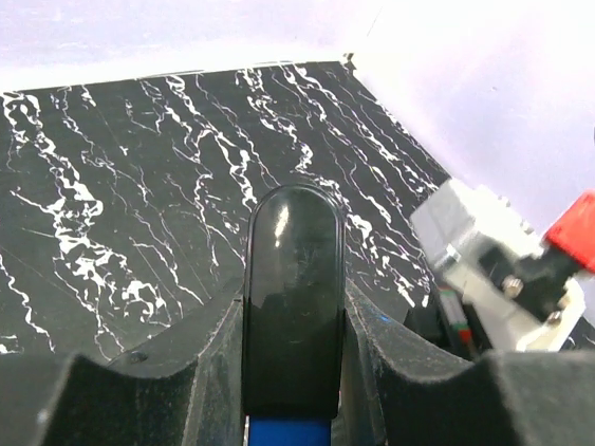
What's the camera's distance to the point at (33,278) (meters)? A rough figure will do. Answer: 0.39 m.
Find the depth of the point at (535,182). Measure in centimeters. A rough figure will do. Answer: 68 cm.
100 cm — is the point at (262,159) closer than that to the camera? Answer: Yes.
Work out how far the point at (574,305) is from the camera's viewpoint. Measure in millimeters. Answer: 128 mm.
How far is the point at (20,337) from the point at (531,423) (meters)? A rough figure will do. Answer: 0.43 m.
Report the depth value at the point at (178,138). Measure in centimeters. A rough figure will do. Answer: 57 cm.
